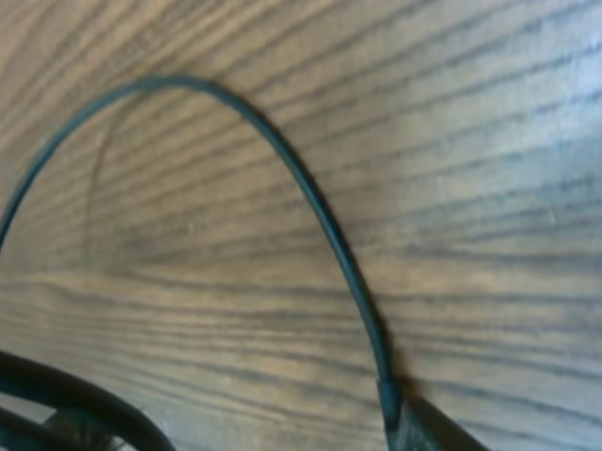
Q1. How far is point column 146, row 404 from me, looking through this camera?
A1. around 223 millimeters

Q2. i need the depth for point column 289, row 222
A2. around 163 millimeters

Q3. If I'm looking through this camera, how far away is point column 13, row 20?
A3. around 245 millimeters

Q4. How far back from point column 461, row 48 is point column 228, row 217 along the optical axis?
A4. around 52 millimeters

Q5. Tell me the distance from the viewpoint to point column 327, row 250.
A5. around 156 millimeters

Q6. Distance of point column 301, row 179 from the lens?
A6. around 156 millimeters

